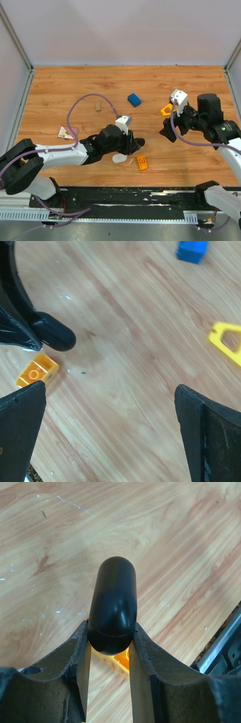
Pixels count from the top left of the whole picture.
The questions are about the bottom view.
The TCP must translate sideways to align with the black capsule at pixel column 112, row 603, by 0.1 cm right.
